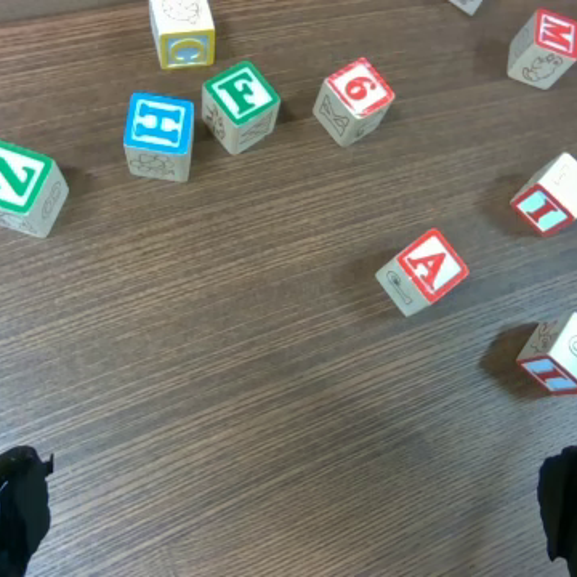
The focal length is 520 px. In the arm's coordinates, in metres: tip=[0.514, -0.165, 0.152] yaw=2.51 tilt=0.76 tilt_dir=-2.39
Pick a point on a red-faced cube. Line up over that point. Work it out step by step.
Red-faced cube: at (355, 96)
Spot straight below the gripper: (242, 456)
Gap right in the image ≈ 0.049 m
Gap up in the image ≈ 0.181 m
Image right, in the arm's axes = (cos(yaw), sin(yaw)) = (cos(2.51), sin(2.51)) = (-0.807, 0.590)
Image up, in the arm's axes = (-sin(yaw), cos(yaw)) = (-0.590, -0.807)
Move = gap right × image right + gap up × image up = 0.049 × (-0.807, 0.590) + 0.181 × (-0.590, -0.807) = (-0.146, -0.117) m
New position = tip + move = (0.514, -0.165) + (-0.146, -0.117) = (0.368, -0.282) m
Length of the move = √((-0.146)² + (-0.117)²) = 0.187 m
Lined up to begin with (within 0.02 m)? 0.187 ≥ 0.02, so no
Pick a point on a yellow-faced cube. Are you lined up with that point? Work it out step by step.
Yellow-faced cube: at (180, 29)
Spot straight below the gripper: (242, 456)
Gap right in the image ≈ -0.043 m
Gap up in the image ≈ 0.208 m
Image right, in the arm's axes = (cos(yaw), sin(yaw)) = (cos(2.51), sin(2.51)) = (-0.807, 0.590)
Image up, in the arm's axes = (-sin(yaw), cos(yaw)) = (-0.590, -0.807)
Move = gap right × image right + gap up × image up = -0.043 × (-0.807, 0.590) + 0.208 × (-0.590, -0.807) = (-0.088, -0.193) m
New position = tip + move = (0.514, -0.165) + (-0.088, -0.193) = (0.426, -0.358) m
Length of the move = √((-0.088)² + (-0.193)²) = 0.212 m
Lined up (within 0.02 m)? 0.212 ≥ 0.02, so no
